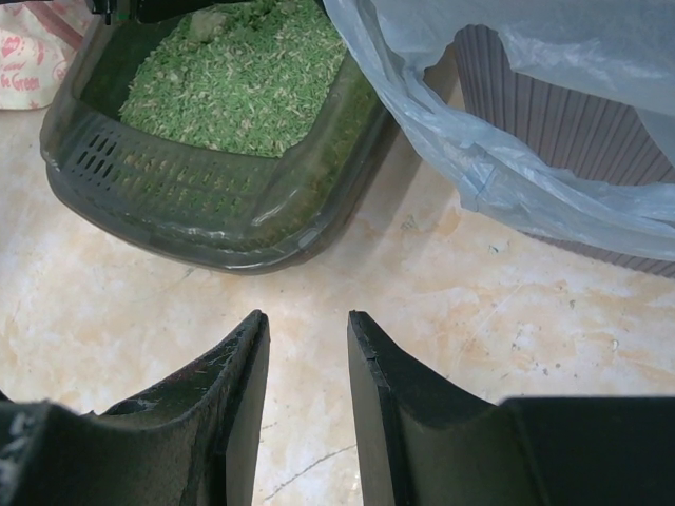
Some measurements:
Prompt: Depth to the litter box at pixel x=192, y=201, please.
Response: roughly 27.7 cm

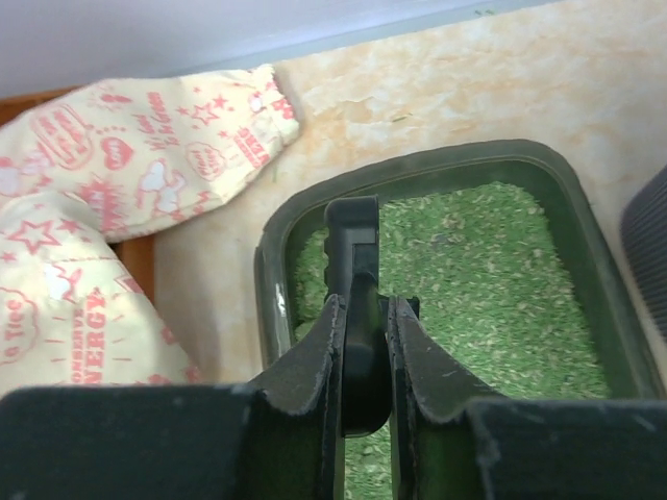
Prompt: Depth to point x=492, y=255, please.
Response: roughly 37.8 cm

